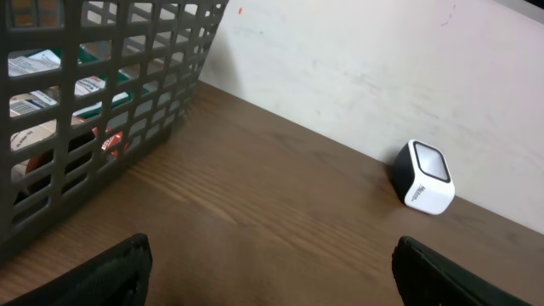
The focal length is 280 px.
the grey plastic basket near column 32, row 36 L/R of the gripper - Left
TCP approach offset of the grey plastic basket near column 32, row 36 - 6.1 centimeters
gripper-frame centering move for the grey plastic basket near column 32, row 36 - Left by 10.7 centimeters, up by 6.5 centimeters
